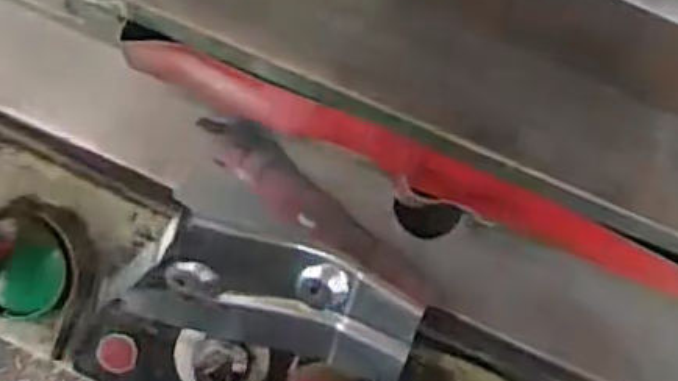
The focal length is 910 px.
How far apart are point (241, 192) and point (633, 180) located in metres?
0.248

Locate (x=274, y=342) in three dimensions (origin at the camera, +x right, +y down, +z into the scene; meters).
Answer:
(-0.047, 0.110, 0.651)

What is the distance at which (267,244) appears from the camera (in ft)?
1.986

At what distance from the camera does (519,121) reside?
54.7 cm

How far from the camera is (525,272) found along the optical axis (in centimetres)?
63.7

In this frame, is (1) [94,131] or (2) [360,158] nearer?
(2) [360,158]

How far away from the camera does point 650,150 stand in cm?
53.2

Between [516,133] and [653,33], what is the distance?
94mm

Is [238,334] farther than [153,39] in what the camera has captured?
Yes

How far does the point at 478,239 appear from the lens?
638 mm

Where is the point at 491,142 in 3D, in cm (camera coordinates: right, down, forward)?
(9.2, -2.9, 55.4)

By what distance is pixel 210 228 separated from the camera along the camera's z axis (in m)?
0.594

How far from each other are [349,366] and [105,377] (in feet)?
0.574

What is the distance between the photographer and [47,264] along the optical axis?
64.5 centimetres

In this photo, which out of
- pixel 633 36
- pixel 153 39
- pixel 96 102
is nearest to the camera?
pixel 633 36

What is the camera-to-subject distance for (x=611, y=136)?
0.530 metres

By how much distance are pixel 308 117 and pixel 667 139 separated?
9.12 inches

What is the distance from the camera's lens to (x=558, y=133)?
1.768ft

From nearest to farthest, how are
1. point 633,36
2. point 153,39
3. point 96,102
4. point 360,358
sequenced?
point 633,36, point 153,39, point 360,358, point 96,102

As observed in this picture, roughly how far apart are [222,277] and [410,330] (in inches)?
5.19

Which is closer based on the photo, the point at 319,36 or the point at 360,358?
the point at 319,36

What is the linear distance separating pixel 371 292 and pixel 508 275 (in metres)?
0.101

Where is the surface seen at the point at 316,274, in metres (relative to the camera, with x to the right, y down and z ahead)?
(-0.016, 0.057, 0.621)
